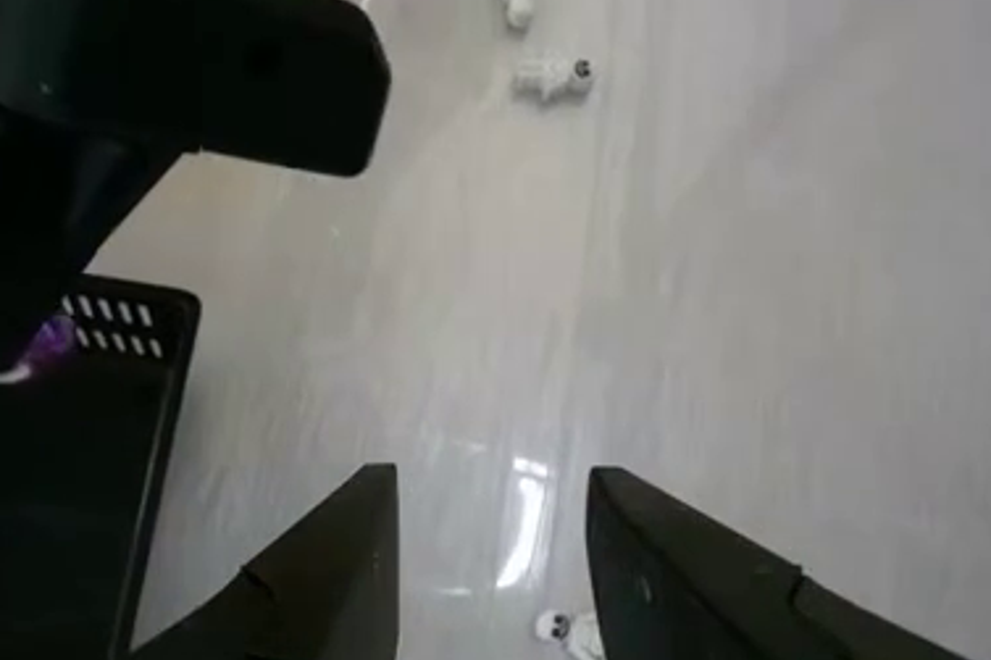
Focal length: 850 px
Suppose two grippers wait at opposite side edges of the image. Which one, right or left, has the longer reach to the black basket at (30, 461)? right
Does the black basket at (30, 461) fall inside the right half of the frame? no
